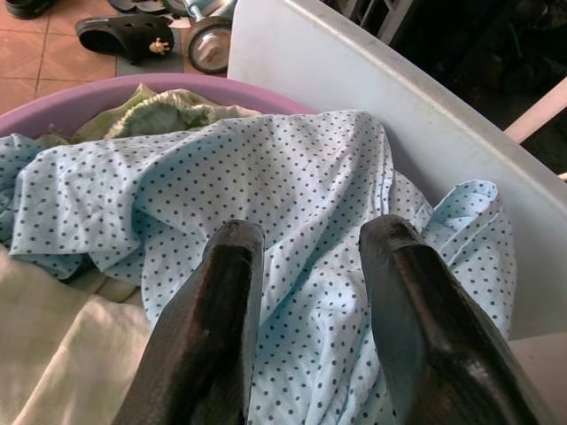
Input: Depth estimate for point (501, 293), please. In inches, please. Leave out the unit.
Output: 7.1
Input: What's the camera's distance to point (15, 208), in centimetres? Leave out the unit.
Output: 17.1
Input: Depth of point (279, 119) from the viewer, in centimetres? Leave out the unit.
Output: 22.4
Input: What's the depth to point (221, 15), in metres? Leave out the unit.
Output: 0.986
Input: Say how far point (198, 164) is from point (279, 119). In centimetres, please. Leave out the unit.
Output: 7.0
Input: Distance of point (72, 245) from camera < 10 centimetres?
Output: No
